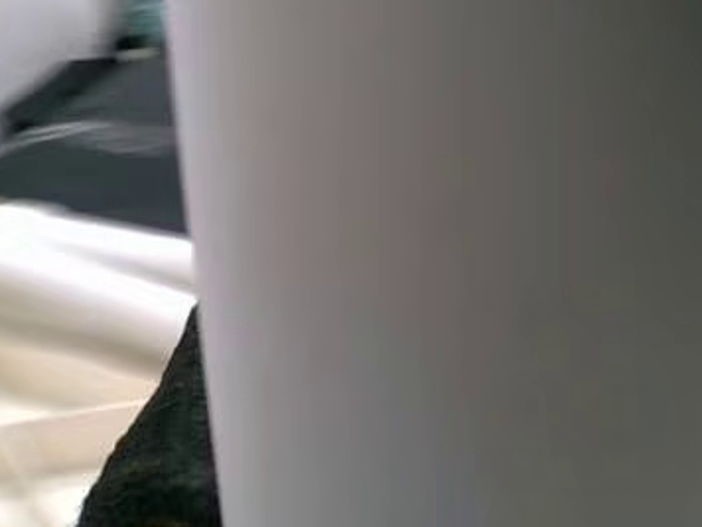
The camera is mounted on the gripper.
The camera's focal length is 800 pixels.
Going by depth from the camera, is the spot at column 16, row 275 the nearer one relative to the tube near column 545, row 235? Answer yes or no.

no

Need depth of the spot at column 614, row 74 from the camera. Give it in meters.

0.044

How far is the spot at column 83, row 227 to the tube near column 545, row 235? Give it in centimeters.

40.2

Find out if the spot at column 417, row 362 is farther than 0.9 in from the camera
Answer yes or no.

yes

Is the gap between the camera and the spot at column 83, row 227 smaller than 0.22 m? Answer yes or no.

no

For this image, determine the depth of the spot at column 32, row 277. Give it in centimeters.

37.5

